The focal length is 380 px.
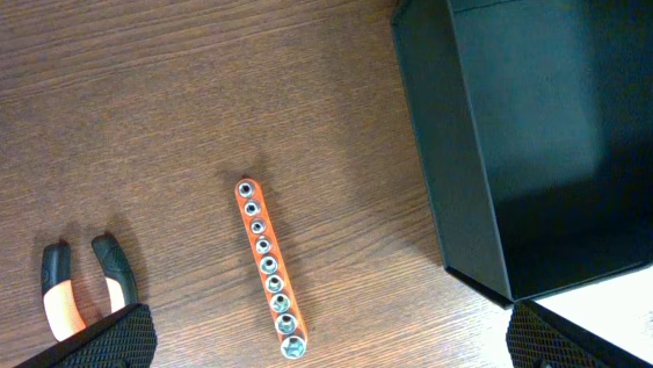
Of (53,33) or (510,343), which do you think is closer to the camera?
(510,343)

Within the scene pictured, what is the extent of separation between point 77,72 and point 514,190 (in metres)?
0.31

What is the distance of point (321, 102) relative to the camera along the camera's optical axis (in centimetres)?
26.2

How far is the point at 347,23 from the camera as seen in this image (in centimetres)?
26.2

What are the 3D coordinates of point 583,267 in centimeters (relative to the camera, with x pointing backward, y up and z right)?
(-20.7, -4.7, 14.5)

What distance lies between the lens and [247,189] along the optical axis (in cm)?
24.4

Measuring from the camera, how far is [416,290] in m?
0.27

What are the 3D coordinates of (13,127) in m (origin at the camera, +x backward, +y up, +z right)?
(-0.249, 0.037, -0.205)

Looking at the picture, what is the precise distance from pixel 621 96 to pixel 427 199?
16.6 cm

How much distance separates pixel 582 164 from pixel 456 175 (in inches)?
4.94

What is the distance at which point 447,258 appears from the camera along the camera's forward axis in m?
0.26

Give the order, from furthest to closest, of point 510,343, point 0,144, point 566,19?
1. point 566,19
2. point 0,144
3. point 510,343

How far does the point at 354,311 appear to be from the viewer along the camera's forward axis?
0.870ft

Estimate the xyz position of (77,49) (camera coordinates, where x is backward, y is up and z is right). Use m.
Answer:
(-0.251, 0.089, -0.165)

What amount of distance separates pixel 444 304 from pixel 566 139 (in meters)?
0.15

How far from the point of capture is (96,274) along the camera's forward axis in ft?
0.83

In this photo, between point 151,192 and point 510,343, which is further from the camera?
point 151,192

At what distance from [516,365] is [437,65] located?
163 mm

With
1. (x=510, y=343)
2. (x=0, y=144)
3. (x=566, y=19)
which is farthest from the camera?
(x=566, y=19)

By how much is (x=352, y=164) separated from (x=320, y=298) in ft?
0.32

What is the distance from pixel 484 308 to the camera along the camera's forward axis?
27.2cm

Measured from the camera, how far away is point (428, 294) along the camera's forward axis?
26.9 cm
